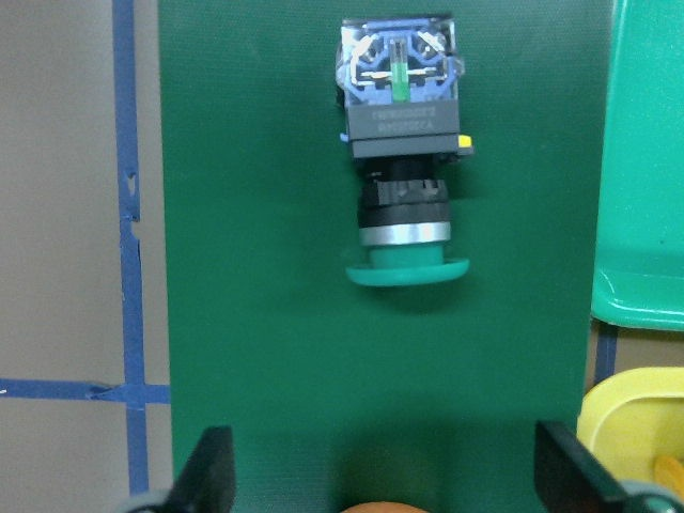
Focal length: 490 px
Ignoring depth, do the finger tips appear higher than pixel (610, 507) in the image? yes
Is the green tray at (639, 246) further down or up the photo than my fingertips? up
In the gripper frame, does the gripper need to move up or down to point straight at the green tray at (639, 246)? up
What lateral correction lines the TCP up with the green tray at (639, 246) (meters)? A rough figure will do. right 0.13
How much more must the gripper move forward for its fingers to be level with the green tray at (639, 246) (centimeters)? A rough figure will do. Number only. 8
